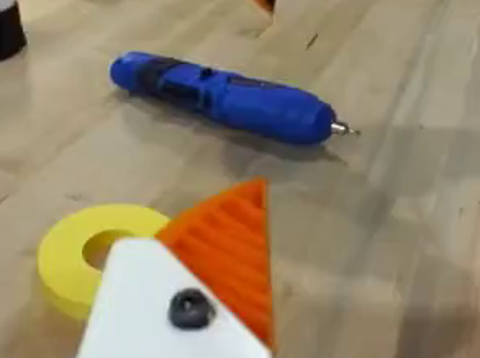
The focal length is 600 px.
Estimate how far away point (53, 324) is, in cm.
33.7
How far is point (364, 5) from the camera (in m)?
0.800
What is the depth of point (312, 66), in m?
0.634
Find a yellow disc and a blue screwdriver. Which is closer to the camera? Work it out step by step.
Yellow disc: at (102, 224), depth ≈ 38.3 cm
Blue screwdriver: at (262, 107), depth ≈ 48.8 cm
Comparison: 38.3 < 48.8
Closer to the camera: yellow disc
